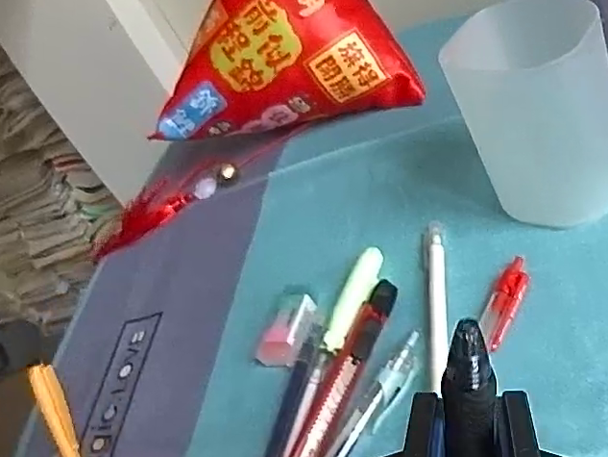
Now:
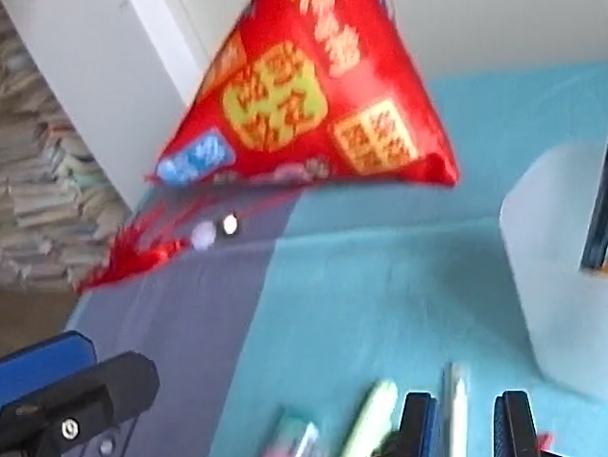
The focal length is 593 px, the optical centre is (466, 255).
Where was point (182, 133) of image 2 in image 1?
[178, 91]
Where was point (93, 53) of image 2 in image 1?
[90, 76]
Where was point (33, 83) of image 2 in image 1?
[35, 119]
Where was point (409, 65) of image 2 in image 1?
[369, 7]
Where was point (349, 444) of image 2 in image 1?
[340, 301]
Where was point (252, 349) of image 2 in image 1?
[253, 259]
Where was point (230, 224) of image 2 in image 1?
[228, 172]
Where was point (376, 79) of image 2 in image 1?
[341, 17]
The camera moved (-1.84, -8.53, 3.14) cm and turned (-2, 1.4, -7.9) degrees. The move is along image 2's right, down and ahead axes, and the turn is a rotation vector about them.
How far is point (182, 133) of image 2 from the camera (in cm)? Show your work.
Same point in image 1: (178, 91)
Lens distortion: too large to triangulate
Estimated depth: about 35.2 cm
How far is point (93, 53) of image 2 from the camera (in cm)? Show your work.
Same point in image 1: (90, 76)
Lens distortion: too large to triangulate
Estimated depth: about 64.3 cm
